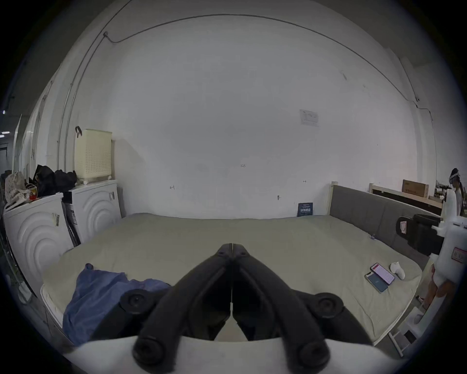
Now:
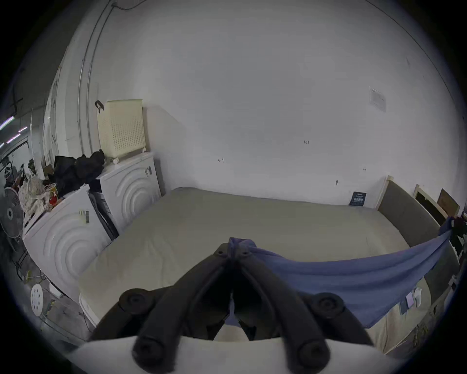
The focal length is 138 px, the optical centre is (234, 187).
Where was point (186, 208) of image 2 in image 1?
[141, 226]
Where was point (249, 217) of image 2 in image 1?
[194, 232]
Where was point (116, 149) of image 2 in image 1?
[87, 172]
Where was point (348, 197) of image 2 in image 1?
[294, 209]
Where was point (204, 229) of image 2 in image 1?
[153, 240]
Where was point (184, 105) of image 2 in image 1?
[144, 140]
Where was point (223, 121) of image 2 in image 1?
[174, 153]
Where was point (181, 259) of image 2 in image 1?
[130, 259]
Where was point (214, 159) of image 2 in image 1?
[166, 186]
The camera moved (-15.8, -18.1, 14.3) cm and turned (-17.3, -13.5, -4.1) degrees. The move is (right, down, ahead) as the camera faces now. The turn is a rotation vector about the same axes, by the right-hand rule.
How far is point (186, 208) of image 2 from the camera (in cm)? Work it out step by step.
Match in image 1: (141, 226)
Lens distortion: too large to triangulate
Estimated depth ≈ 91.1 cm
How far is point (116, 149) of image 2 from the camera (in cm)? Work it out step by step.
Match in image 1: (87, 172)
Lens distortion: too large to triangulate
Estimated depth ≈ 77.3 cm
